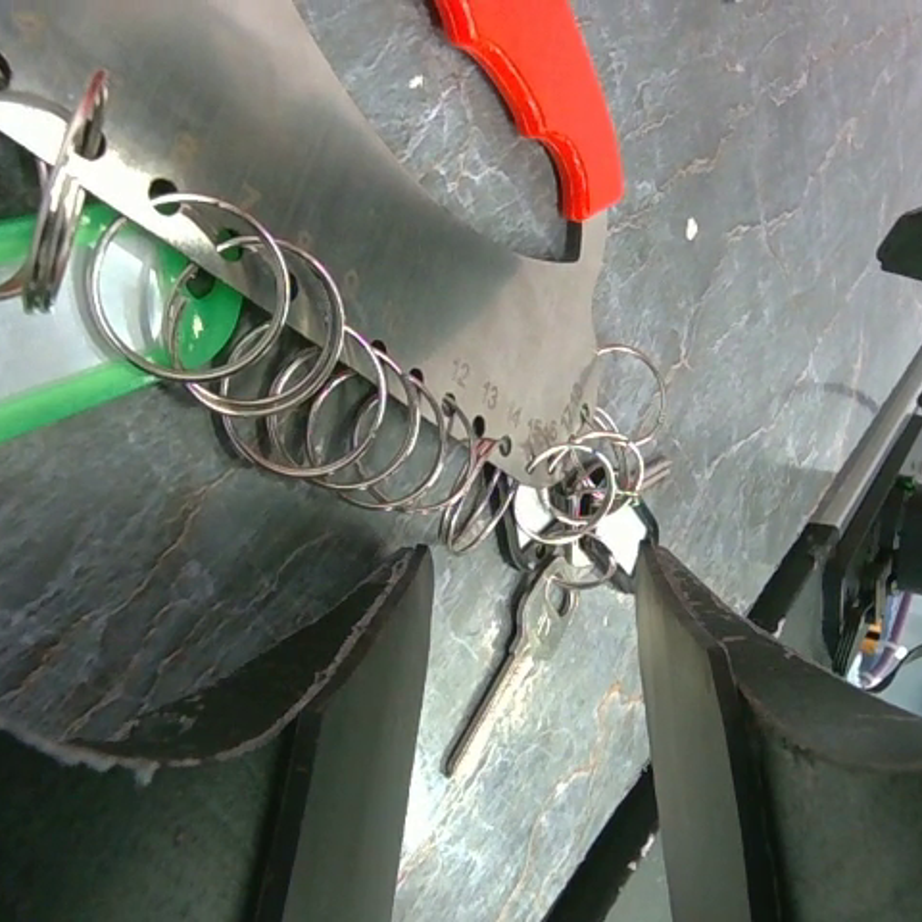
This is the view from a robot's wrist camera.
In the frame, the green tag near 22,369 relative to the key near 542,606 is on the left.
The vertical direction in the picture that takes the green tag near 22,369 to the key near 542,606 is down.
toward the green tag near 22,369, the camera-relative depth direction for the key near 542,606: closer
